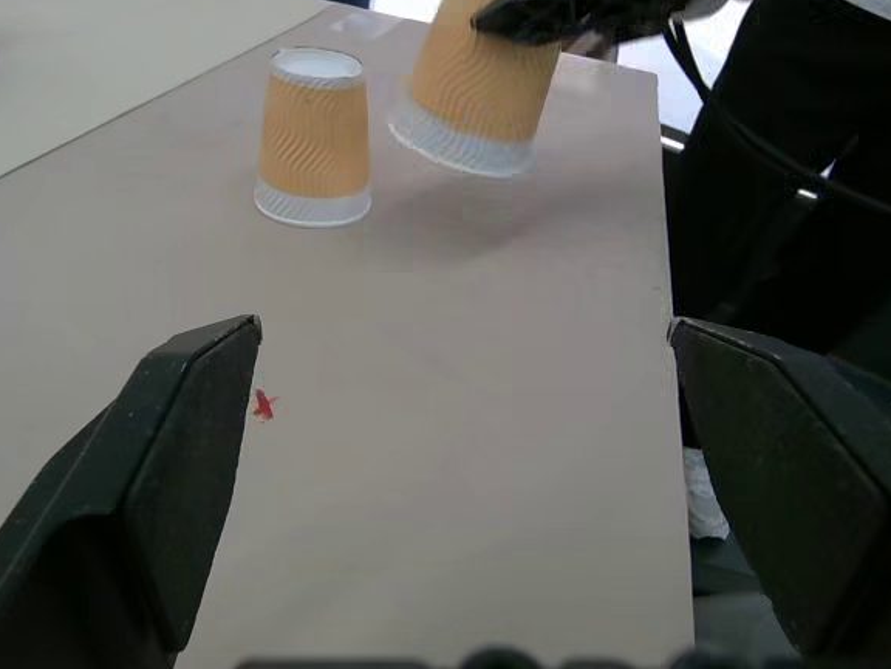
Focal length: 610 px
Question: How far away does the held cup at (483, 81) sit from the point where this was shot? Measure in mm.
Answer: I'd estimate 304 millimeters.

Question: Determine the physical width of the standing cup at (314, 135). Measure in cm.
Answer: 6.1 centimeters wide.

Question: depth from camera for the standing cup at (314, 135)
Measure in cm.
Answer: I'd estimate 33.5 centimeters.

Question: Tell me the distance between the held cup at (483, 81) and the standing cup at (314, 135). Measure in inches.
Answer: About 3.8 inches, straight-line.

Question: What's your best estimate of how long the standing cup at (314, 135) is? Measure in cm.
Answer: Roughly 10.1 centimeters at its longest.

